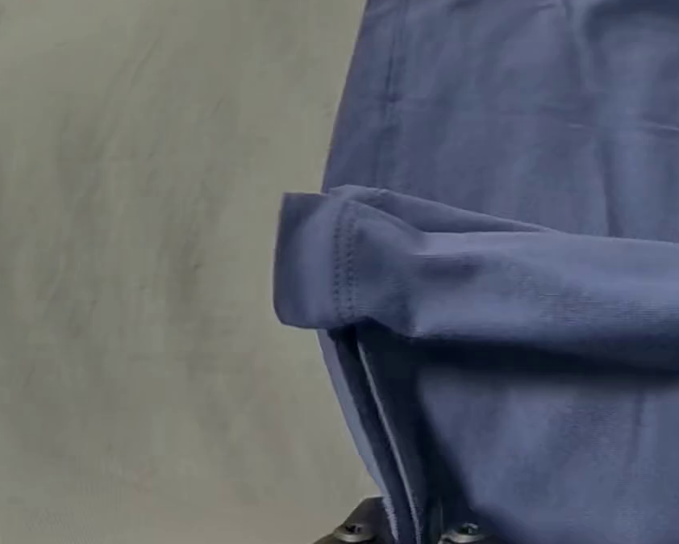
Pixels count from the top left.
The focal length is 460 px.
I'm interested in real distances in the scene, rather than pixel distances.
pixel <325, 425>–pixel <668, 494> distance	0.10 m
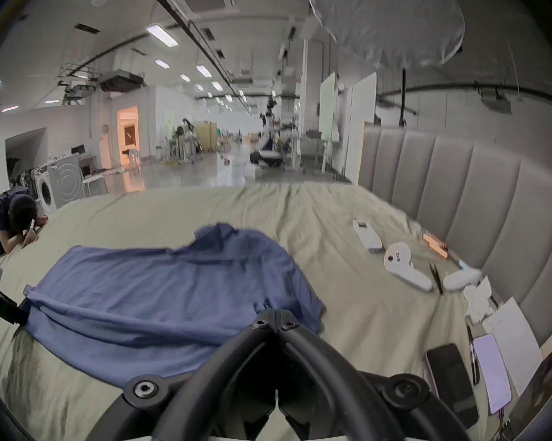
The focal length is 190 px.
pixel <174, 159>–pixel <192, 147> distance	0.71 m
